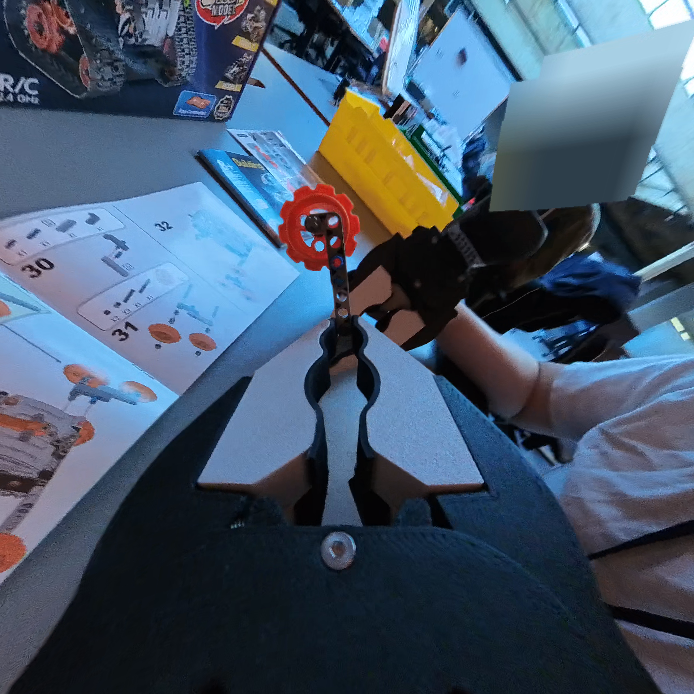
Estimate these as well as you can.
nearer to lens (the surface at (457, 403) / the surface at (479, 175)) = the surface at (457, 403)
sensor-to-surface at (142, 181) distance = 232 millimeters
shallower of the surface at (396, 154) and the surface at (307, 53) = the surface at (396, 154)
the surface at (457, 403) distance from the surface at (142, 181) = 286 millimeters
